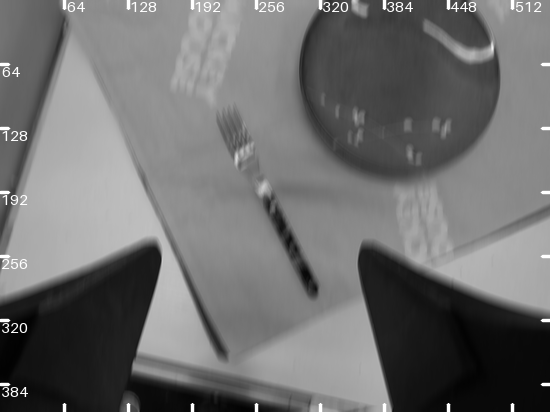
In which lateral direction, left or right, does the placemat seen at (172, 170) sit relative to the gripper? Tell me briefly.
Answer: The answer is left.
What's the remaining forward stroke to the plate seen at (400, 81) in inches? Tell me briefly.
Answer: Roughly 10.2 in ahead of the tips.
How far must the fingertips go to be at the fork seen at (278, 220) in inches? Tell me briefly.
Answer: That's about 8.0 in.
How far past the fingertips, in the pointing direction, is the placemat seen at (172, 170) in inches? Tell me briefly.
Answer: About 6.8 in along the axis.
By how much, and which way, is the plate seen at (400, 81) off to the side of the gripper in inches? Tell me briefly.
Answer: Close to 5.7 in to the right.
